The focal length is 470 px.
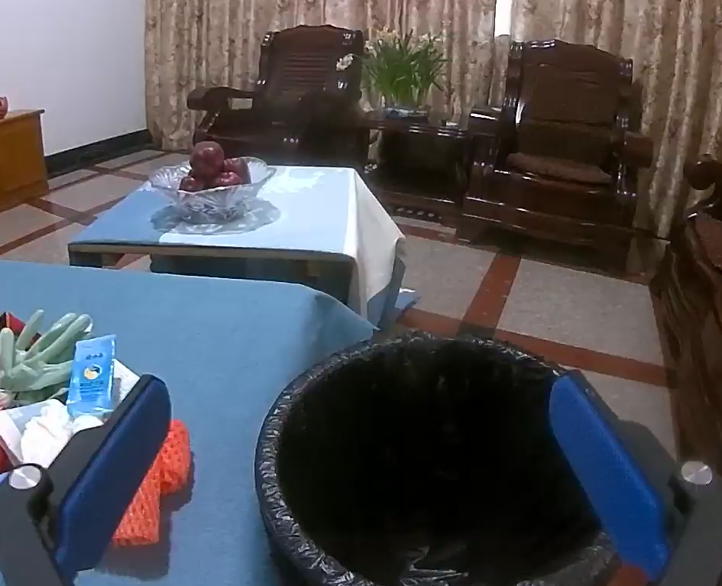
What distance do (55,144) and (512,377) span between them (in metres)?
3.748

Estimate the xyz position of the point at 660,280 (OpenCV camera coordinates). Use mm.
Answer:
(1195, -18, 1608)

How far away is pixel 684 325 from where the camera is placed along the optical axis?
3.868 ft

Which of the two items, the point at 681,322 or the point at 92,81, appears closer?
the point at 681,322

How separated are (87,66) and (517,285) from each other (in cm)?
356.1

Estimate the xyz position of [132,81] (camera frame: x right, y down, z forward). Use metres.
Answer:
(-2.038, -1.820, 3.495)

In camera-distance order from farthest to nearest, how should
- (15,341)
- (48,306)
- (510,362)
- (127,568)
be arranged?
(48,306), (510,362), (15,341), (127,568)

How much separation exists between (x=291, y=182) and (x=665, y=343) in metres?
1.356

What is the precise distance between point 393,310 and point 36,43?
3.263 m

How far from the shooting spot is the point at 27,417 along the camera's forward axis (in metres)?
0.337

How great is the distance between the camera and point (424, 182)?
2.433 metres

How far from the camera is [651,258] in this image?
6.704ft

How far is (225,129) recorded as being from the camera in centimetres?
258.7

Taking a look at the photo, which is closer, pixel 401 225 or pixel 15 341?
pixel 15 341

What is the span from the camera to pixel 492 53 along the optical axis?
94.14 inches

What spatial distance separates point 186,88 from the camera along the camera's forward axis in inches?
136.13

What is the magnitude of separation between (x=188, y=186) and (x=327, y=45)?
86.83 inches

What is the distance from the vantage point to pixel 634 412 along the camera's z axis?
113.3 centimetres

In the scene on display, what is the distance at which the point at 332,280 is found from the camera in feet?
2.720

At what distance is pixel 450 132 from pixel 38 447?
2112 millimetres

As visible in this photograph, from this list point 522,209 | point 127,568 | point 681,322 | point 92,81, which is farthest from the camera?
point 92,81

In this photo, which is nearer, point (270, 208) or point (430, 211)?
point (270, 208)

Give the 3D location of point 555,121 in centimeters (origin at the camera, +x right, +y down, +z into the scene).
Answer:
(103.7, -88.7, 221.4)
